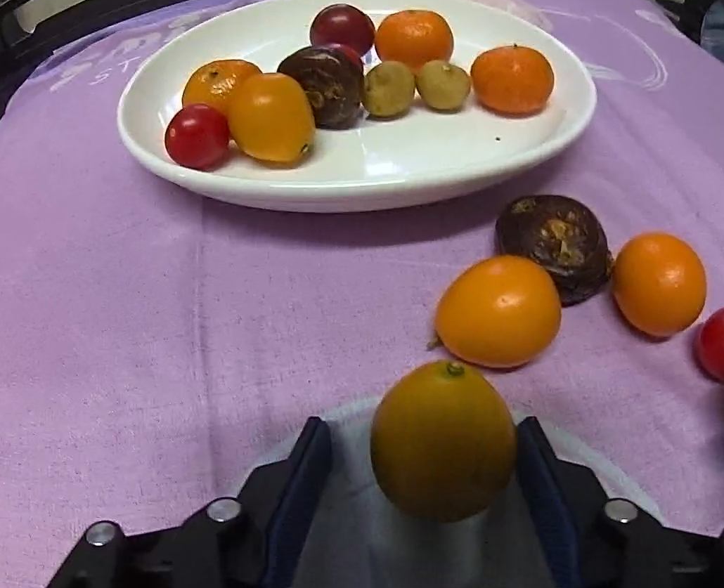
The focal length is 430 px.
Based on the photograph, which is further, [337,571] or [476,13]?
[476,13]

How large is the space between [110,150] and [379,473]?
0.750 ft

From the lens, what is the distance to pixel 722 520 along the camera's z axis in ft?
0.304

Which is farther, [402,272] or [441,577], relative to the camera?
[402,272]

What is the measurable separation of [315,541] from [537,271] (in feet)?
0.331

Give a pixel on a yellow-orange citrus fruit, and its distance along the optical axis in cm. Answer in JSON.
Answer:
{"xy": [442, 440], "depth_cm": 8.9}

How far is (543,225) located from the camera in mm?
140

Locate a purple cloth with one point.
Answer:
(41,294)

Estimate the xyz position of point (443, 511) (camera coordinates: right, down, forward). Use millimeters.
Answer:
(18, 51, 90)

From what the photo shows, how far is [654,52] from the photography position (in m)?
0.278

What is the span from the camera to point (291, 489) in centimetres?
8.4

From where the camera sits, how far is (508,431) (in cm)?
9.5

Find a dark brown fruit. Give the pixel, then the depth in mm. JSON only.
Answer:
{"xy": [554, 248], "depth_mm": 136}

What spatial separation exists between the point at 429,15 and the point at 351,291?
175mm

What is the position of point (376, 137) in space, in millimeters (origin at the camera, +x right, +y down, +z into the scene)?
(5, -74, 194)

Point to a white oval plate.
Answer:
(541, 145)

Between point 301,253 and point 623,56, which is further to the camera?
point 623,56

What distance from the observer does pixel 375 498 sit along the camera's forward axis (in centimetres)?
11.2

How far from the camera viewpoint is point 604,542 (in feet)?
0.199

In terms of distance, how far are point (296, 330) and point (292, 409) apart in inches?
1.08

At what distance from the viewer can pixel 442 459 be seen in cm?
8.8
